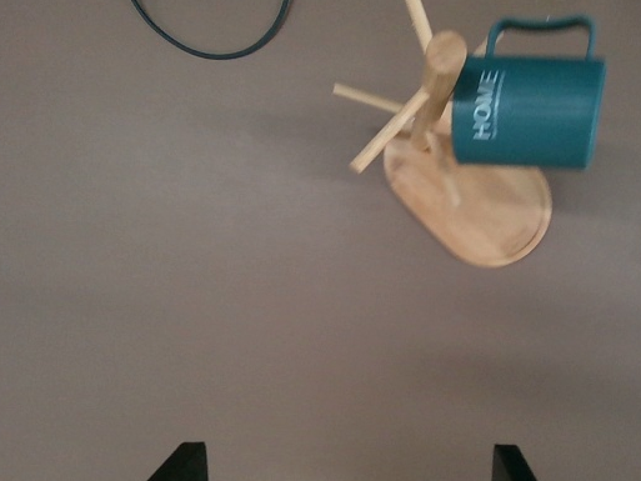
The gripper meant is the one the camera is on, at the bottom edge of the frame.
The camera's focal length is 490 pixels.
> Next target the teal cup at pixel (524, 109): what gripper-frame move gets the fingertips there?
Right: 10.9 cm, up: 17.1 cm, forward: 18.2 cm
